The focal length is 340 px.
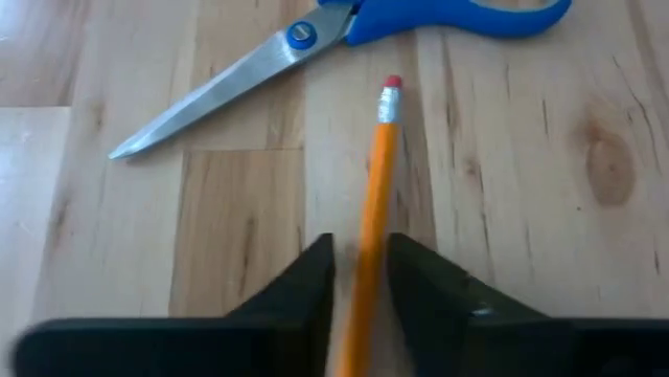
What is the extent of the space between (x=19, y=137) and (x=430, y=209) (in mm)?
151

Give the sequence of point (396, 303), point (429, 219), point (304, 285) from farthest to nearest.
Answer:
1. point (429, 219)
2. point (396, 303)
3. point (304, 285)

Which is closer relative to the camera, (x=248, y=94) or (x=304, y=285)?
(x=304, y=285)

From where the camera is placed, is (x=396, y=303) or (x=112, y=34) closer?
(x=396, y=303)

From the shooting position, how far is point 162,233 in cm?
11.5

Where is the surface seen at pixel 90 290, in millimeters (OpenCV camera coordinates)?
(-81, 32, 110)

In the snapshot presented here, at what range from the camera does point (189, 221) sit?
116 millimetres

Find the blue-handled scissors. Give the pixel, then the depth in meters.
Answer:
[313,43], 0.127 meters

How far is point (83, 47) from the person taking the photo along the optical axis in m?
0.133

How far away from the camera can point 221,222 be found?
4.55 inches

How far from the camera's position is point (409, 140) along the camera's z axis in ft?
0.404

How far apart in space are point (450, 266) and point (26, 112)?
0.158 metres

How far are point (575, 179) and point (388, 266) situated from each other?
7.5cm

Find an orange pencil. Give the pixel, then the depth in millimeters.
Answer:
(378, 157), 118 millimeters

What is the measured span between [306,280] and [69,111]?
11.9 cm

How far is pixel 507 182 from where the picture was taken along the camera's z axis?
119 millimetres

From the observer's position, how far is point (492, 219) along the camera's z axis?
116 millimetres

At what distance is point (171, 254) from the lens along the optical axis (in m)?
0.113

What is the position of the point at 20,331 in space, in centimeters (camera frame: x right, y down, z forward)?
(-10.0, 4.4, 10.7)
